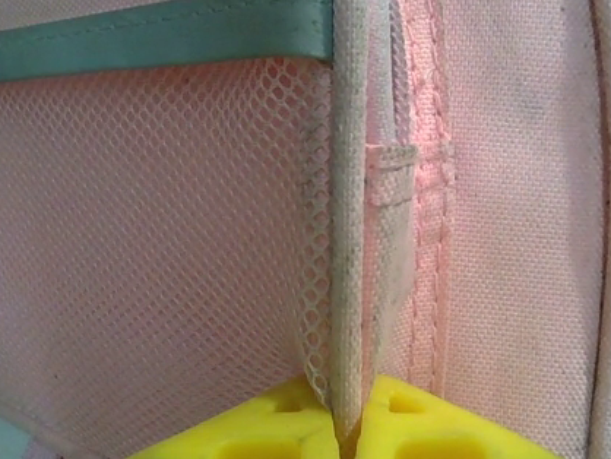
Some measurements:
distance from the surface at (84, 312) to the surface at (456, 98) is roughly 0.082 meters
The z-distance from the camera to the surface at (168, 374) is 0.105 meters.
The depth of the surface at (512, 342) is 0.096 meters.
